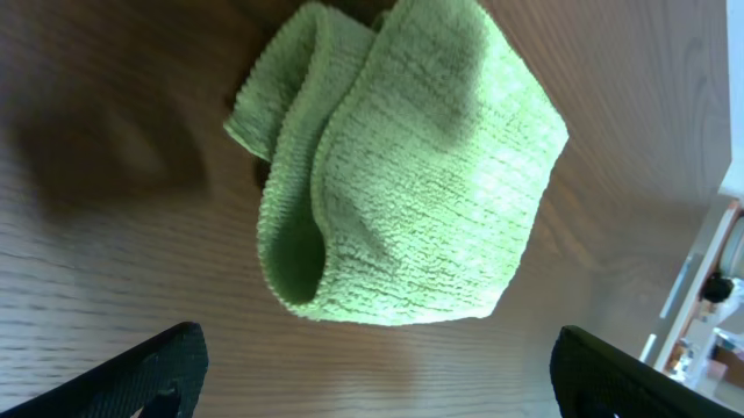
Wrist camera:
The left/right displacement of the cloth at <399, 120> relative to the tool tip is 0.009 m right.
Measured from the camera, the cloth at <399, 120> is 0.130 m away.
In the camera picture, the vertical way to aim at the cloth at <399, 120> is up.
